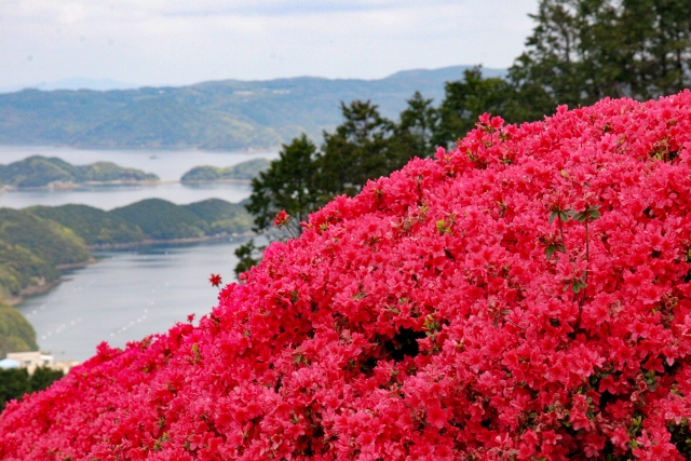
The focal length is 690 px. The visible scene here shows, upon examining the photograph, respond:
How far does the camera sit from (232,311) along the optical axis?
388 cm

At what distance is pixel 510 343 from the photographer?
268 centimetres

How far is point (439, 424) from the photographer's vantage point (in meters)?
2.62

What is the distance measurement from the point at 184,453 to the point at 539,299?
180cm

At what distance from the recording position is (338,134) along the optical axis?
110 ft

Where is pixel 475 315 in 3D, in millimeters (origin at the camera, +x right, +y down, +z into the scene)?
(540, 354, 2871)

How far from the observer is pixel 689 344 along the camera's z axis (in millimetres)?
2514

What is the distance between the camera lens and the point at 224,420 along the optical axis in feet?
10.6

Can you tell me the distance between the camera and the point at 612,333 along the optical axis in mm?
2646

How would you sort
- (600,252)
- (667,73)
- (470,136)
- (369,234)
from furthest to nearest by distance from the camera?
(667,73) → (470,136) → (369,234) → (600,252)

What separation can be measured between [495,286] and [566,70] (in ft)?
110

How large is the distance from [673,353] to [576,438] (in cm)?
47

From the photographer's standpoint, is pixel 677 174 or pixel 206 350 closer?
pixel 677 174

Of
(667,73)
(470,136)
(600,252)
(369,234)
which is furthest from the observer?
(667,73)

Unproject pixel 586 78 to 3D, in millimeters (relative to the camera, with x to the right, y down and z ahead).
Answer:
(10878, -6863, 31203)

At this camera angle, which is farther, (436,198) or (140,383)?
(140,383)

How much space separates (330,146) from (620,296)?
92.7 feet

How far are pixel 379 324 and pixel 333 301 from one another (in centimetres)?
34

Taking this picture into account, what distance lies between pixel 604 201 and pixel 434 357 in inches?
46.4

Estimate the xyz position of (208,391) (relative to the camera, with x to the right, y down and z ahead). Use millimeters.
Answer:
(-689, 812, 3494)

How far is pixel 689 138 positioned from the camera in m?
3.46

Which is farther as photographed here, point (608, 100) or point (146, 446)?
point (608, 100)

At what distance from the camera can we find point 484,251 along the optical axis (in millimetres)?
3039
